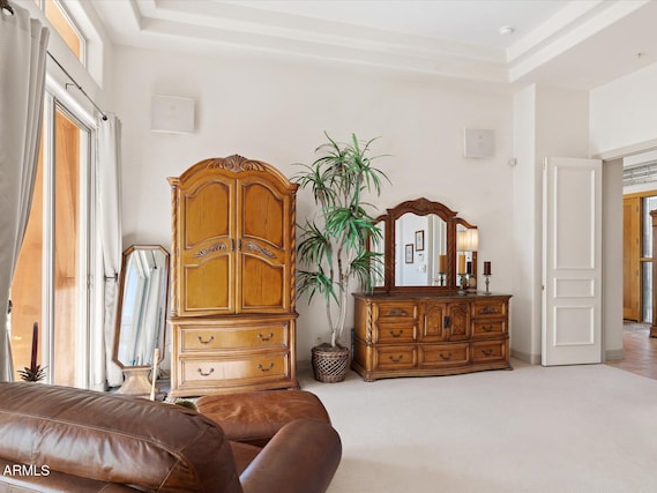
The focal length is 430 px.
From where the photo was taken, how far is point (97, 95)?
142 inches

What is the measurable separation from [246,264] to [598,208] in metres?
3.93

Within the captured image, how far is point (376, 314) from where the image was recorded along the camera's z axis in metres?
4.14

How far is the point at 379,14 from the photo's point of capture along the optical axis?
4.00 m

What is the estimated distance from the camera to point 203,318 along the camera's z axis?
12.0ft

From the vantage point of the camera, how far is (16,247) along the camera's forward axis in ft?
6.02

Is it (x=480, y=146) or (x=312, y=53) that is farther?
(x=480, y=146)

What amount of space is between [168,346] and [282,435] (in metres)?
2.82

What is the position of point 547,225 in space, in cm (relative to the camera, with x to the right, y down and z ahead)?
(240, -23, 467)

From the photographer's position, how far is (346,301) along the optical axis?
15.0 ft

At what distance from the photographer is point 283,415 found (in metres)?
2.14

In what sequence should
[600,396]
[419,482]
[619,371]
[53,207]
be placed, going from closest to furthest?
[419,482]
[53,207]
[600,396]
[619,371]

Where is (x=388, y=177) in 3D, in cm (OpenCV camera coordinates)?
(67, -77, 475)

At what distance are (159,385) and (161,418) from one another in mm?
3360

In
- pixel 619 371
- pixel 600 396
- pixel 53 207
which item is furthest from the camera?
pixel 619 371

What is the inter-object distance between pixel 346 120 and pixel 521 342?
3.24 metres

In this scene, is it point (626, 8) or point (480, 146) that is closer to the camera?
point (626, 8)

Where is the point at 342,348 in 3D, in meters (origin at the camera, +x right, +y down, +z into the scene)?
(0.14, 1.00, 4.22)

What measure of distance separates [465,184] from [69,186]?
155 inches

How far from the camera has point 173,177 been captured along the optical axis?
12.9ft

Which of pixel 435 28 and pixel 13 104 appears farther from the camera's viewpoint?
pixel 435 28

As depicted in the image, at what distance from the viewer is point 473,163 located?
5033 mm

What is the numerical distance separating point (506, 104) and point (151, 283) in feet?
14.6
